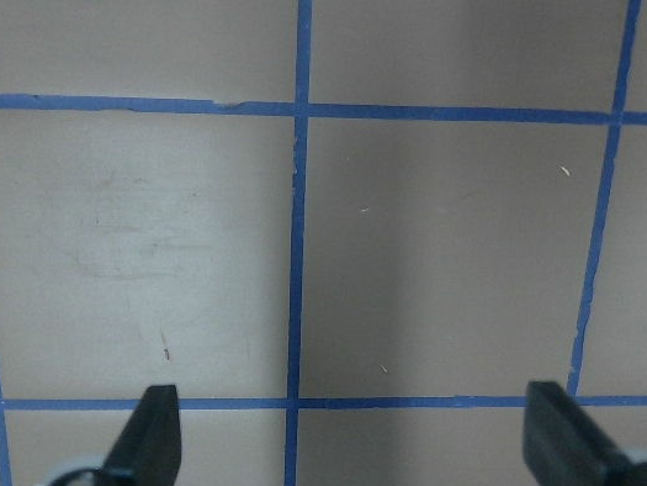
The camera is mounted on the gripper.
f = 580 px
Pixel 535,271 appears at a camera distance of 47 centimetres.
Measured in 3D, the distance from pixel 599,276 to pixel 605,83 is 15 centimetres.
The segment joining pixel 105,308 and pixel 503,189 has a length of 32 centimetres.
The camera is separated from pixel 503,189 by 45 centimetres.
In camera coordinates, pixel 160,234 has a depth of 44 centimetres.
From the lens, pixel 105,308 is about 45 centimetres away.
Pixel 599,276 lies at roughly 47 centimetres from the camera.
